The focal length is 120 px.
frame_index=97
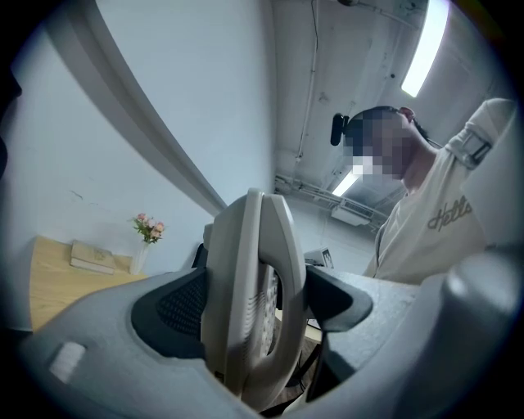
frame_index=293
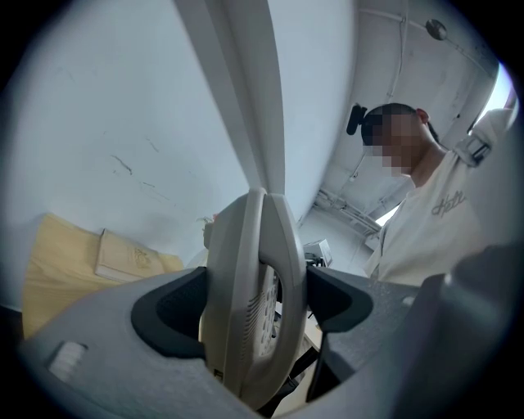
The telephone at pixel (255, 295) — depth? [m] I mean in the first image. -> I'd say 0.085 m.
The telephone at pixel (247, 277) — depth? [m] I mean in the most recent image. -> I'd estimate 0.064 m.
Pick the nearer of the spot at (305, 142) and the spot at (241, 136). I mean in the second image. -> The spot at (241, 136), it seems.
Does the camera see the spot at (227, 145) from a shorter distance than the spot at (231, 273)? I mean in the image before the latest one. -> no
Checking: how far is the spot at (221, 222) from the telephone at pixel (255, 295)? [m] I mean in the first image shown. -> Just about 0.068 m.
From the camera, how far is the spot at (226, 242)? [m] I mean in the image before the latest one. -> 0.102 m or so.
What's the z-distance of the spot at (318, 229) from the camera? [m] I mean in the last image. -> Roughly 3.123 m.
